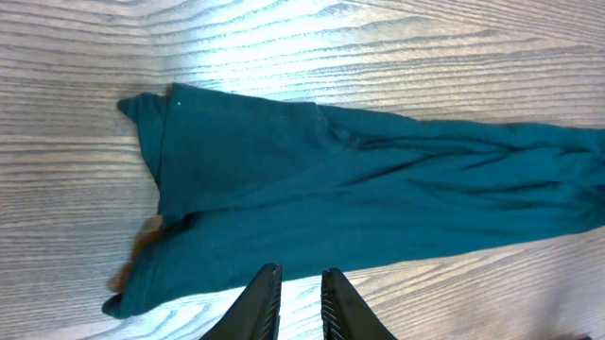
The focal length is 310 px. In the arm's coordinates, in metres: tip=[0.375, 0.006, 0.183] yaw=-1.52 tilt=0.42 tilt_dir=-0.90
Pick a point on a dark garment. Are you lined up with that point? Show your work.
Dark garment: pixel (309, 187)
Where the gripper would land: (231, 167)
Error right in the image: about 0.071 m
Error up in the image: about -0.023 m
Image right, in the arm's axes = (cos(yaw), sin(yaw)) = (cos(-1.52), sin(-1.52)) = (0.051, -0.999)
Image up, in the arm's axes = (-sin(yaw), cos(yaw)) = (0.999, 0.051)
Move = error right * image right + error up * image up = 0.071 * (0.051, -0.999) + (-0.023) * (0.999, 0.051) = (-0.019, -0.072) m
Target = tip + move = (0.375, 0.006) + (-0.019, -0.072) = (0.356, -0.066) m
Length of the move = sqrt((-0.019)^2 + (-0.072)^2) = 0.074 m
Lined up (within 0.02 m)? 0.074 >= 0.02, so no
